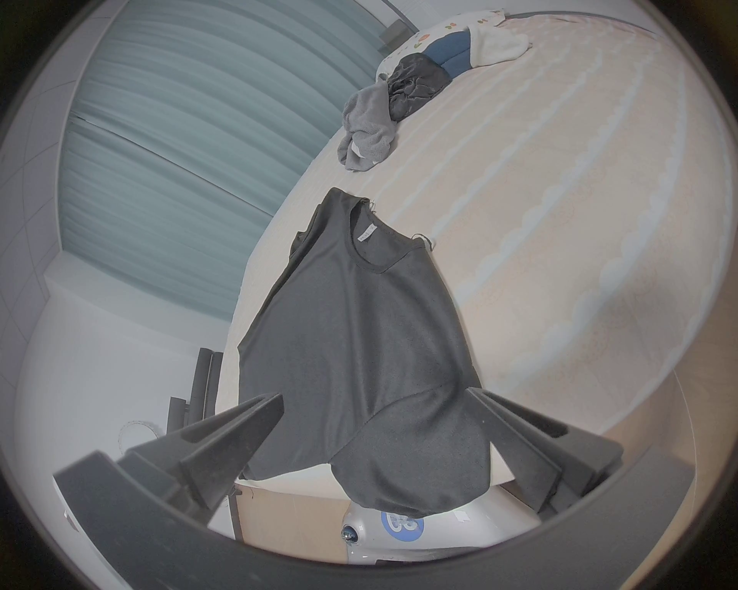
* **camera-nearest of the point at (489, 222) and the point at (435, 403):** The point at (435, 403).
* **the point at (314, 359) z distance from camera:** 0.271m.
* **camera depth of the point at (238, 140):** 1.069m.
